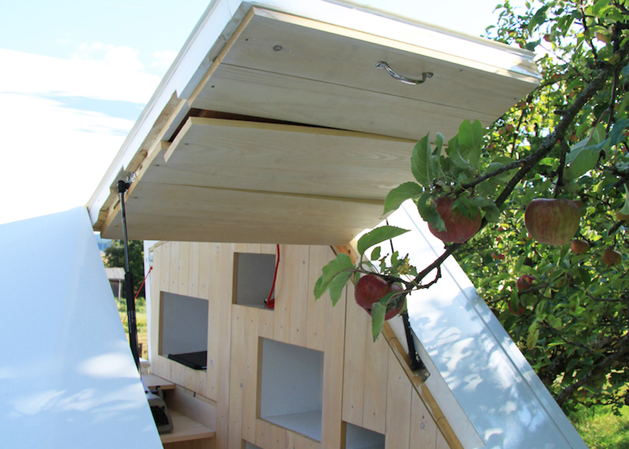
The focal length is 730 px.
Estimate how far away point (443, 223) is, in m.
0.885
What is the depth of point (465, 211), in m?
0.896
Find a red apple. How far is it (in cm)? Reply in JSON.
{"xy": [551, 221], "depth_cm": 99.4}
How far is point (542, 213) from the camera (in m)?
1.002
